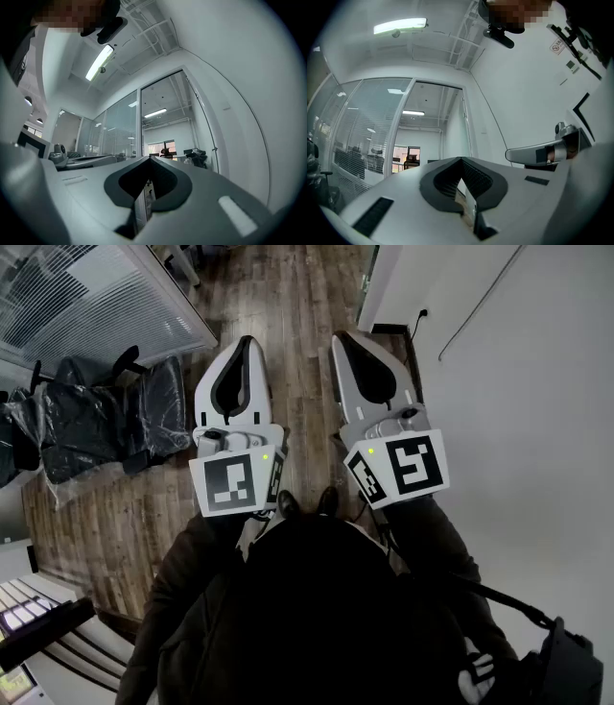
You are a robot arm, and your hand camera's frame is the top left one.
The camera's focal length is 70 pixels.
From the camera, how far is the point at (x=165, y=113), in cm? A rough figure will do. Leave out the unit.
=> 531
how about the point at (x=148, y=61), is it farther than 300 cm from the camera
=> No.
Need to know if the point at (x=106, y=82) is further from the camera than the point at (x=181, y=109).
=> No.
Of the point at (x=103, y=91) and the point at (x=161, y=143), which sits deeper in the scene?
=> point at (x=161, y=143)
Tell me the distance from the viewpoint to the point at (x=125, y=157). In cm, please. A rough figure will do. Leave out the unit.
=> 118
